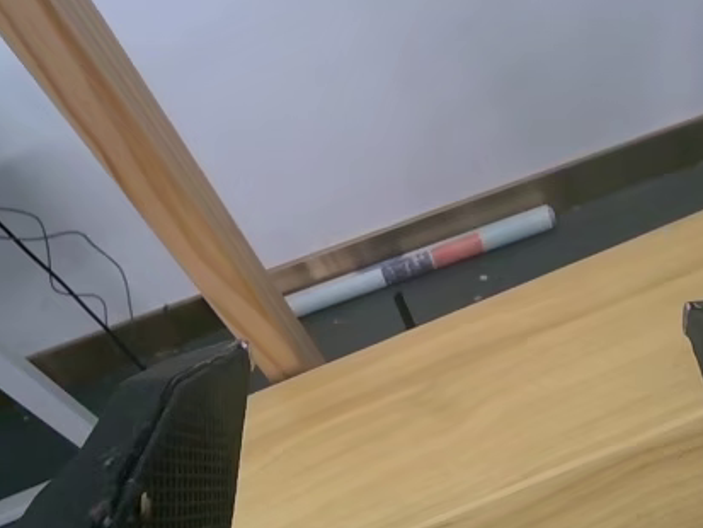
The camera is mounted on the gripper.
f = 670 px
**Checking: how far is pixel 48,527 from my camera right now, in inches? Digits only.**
2.7

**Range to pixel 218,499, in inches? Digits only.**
3.5

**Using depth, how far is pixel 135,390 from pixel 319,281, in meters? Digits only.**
1.232

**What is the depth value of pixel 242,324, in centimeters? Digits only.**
30.0

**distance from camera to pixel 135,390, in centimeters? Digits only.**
8.2

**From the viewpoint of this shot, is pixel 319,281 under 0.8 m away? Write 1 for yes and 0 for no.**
0

